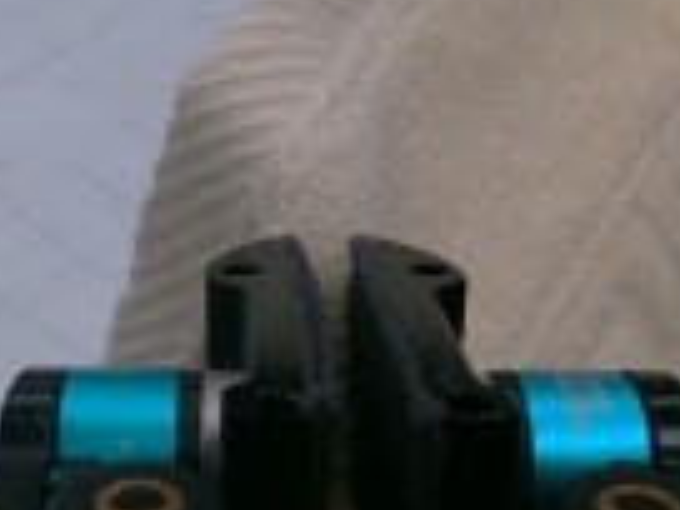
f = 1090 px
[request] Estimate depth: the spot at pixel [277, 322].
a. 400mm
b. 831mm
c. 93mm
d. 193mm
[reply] c
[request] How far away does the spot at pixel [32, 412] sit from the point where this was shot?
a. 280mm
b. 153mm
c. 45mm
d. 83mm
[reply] d
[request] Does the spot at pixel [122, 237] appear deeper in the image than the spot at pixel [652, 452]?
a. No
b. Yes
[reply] b
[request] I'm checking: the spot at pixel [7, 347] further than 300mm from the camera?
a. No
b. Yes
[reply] a
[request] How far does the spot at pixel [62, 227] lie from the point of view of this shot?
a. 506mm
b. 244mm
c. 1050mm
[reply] b
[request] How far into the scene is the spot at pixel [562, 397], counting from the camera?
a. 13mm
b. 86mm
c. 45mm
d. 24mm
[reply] b
